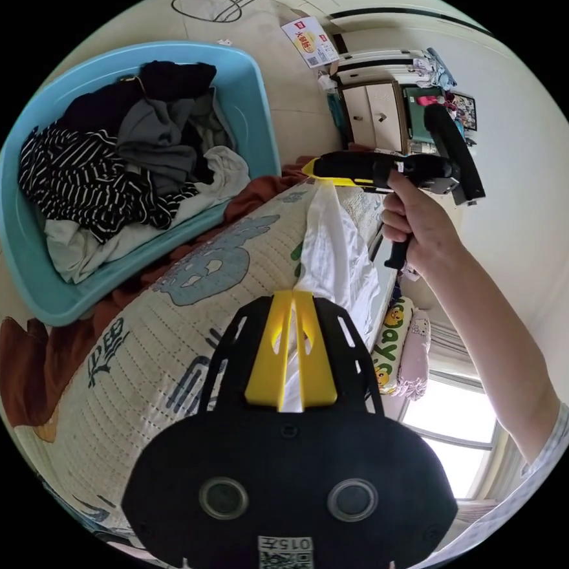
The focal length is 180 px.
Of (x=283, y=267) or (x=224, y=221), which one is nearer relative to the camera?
(x=283, y=267)

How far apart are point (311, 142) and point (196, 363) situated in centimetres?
122.2

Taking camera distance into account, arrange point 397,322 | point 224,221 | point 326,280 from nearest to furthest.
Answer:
point 326,280 → point 224,221 → point 397,322

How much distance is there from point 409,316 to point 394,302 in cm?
23.7

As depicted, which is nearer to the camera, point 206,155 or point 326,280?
point 326,280

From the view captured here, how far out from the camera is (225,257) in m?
0.191

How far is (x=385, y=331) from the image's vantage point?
60.86 inches

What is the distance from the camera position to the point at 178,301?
153 millimetres

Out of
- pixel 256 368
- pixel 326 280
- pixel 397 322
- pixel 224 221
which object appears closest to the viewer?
pixel 256 368

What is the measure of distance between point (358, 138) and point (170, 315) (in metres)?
1.574

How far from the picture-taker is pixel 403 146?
90.3 centimetres

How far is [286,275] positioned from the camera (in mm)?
201

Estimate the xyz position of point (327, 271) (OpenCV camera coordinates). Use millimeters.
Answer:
(63, -19, 261)

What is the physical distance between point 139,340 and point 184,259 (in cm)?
12.6

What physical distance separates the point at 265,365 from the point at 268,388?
0.43 inches

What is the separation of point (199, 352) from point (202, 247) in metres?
0.147

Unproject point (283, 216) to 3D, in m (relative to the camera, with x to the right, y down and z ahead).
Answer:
(-0.002, -0.094, 0.243)

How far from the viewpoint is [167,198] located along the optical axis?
0.311m

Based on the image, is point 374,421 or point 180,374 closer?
point 374,421

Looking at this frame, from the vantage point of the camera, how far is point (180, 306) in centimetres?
14.9

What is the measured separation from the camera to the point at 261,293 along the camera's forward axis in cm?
17.7

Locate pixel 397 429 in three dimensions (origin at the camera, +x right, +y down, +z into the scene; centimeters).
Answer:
(3.6, 4.7, 4.0)

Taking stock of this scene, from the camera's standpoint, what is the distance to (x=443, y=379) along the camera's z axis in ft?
5.263
